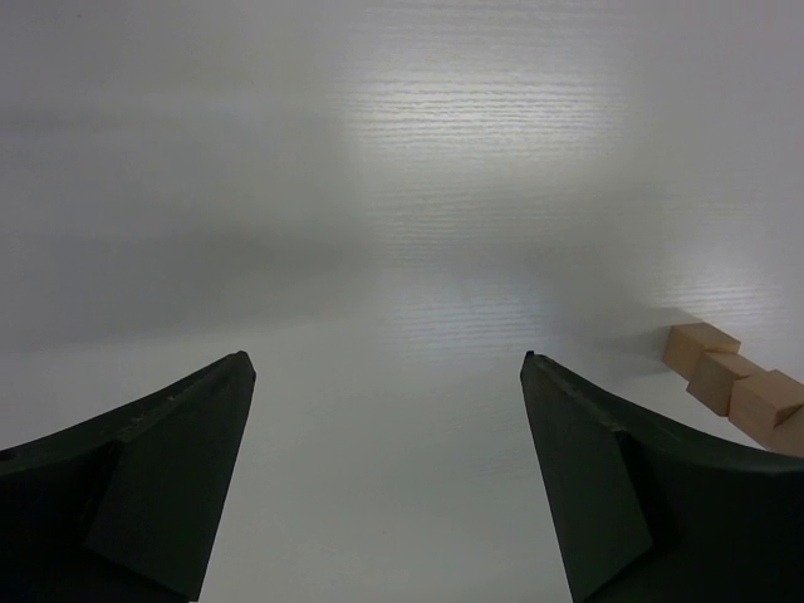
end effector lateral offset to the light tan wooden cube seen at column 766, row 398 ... right by 21 cm
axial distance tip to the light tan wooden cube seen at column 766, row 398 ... 5 cm
